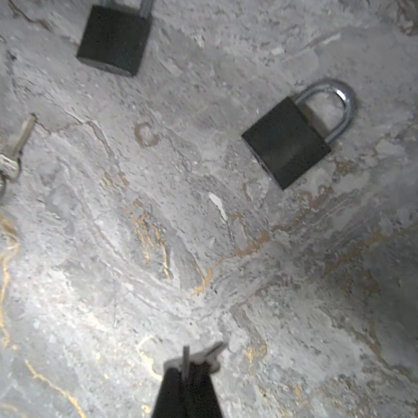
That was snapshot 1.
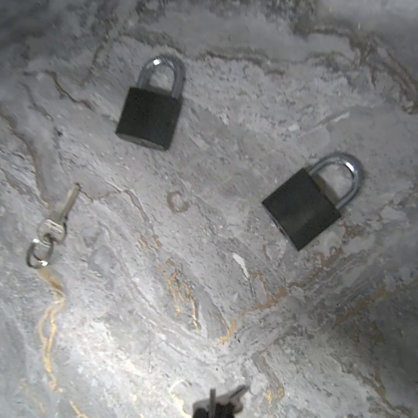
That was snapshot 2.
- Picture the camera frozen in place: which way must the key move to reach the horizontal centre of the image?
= right
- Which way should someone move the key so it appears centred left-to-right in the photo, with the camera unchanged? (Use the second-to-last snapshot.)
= right
